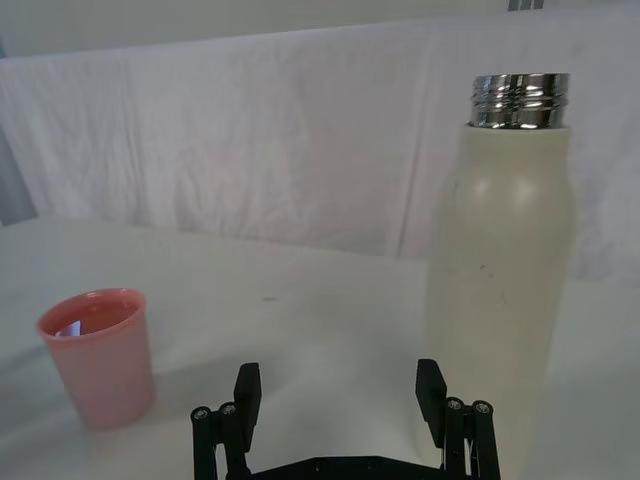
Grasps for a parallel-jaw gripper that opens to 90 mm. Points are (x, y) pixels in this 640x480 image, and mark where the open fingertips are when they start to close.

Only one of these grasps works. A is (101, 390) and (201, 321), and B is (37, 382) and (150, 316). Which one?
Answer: B

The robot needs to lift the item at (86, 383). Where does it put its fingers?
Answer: [[28, 370], [167, 326]]

